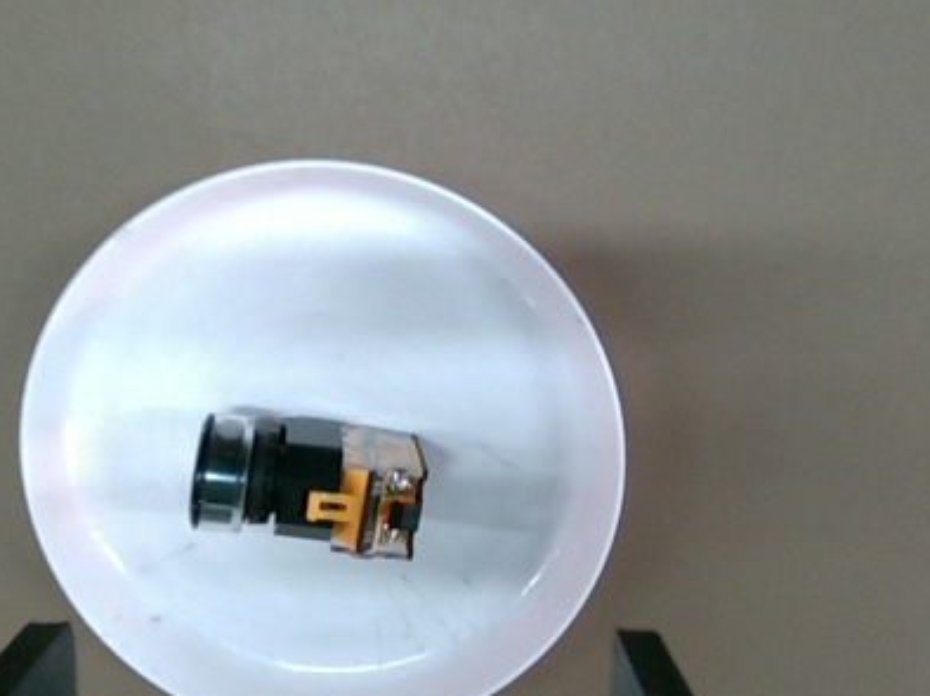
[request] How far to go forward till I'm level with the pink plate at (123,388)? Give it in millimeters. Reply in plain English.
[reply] The approach depth from the fingertips to the pink plate at (123,388) is about 133 millimeters.
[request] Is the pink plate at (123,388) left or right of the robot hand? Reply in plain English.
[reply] To grasp the pink plate at (123,388), the jaws have to slide left.
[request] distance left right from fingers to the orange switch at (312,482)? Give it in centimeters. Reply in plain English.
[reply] The TCP must translate sideways to align with the orange switch at (312,482), by 1.7 centimeters to the left.
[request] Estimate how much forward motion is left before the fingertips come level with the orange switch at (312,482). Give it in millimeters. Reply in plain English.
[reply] Along where the gripper points, the separation between its tips and the orange switch at (312,482) is 98 millimeters.
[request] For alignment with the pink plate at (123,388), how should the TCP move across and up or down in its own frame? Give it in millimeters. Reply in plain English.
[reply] To center the pink plate at (123,388) on the tool axis, the gripper moves 80 millimeters to the left and 23 millimeters up.
